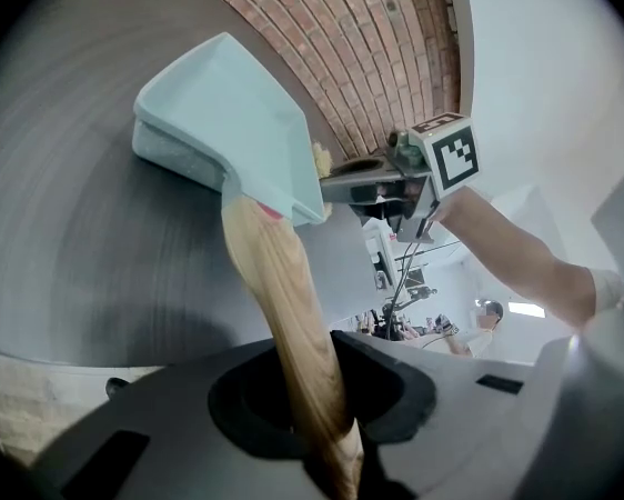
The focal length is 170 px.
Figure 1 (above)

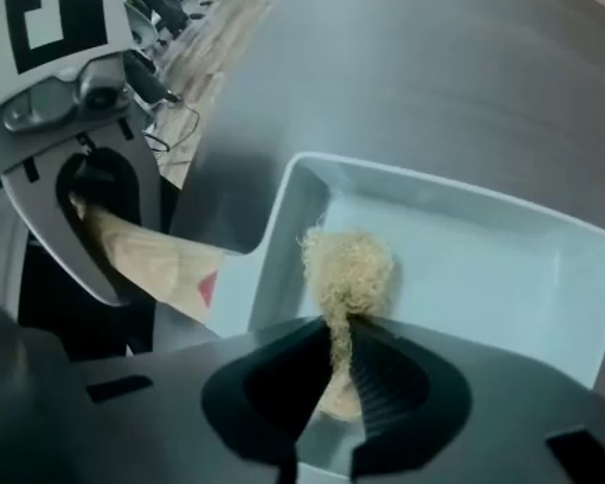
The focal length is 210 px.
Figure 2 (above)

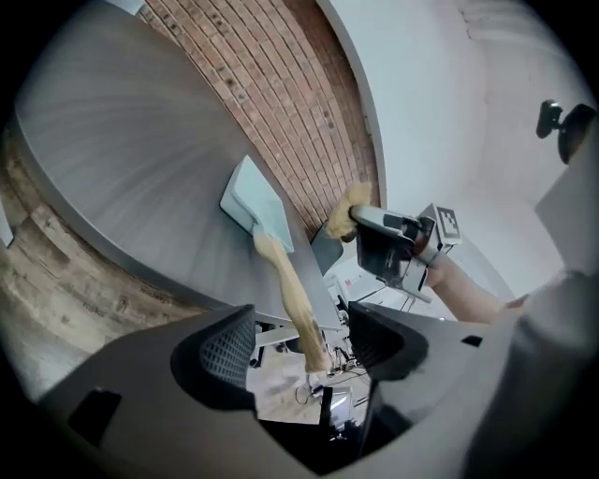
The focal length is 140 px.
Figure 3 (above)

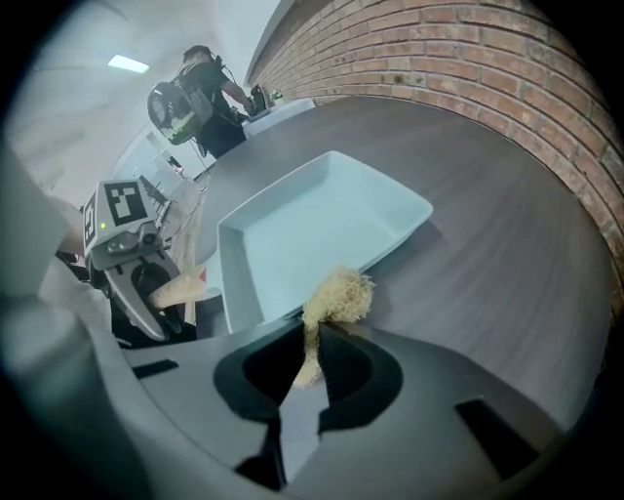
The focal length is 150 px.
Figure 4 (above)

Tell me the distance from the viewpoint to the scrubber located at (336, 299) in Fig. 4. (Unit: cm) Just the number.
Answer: 9.9
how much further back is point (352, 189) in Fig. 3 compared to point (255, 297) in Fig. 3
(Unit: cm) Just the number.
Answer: 5.9
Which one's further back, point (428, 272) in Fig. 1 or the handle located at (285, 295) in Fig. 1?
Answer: point (428, 272) in Fig. 1
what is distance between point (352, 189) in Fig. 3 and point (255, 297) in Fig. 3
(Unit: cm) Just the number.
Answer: 20.5
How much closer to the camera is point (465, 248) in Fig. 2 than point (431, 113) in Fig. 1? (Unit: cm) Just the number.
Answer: 50.6
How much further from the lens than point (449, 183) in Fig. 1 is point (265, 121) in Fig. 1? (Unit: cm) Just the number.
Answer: 4.2
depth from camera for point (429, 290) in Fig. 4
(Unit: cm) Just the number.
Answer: 10.6
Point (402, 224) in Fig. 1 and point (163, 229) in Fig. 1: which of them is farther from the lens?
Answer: point (402, 224) in Fig. 1
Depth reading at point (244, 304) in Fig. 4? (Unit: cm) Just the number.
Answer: 13.5
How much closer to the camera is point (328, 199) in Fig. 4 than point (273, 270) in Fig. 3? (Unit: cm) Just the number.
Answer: 3.2
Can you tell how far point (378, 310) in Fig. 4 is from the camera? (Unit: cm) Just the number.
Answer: 11.4
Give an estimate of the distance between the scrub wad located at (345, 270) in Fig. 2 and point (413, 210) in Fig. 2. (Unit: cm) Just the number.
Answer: 5.4
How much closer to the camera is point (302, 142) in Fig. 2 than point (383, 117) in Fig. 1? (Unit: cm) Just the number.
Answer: 51.1
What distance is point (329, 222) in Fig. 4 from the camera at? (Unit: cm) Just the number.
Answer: 17.3
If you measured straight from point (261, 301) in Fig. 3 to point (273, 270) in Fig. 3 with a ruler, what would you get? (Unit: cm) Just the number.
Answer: 7.2
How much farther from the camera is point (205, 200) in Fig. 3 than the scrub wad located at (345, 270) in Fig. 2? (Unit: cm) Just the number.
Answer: 3.5
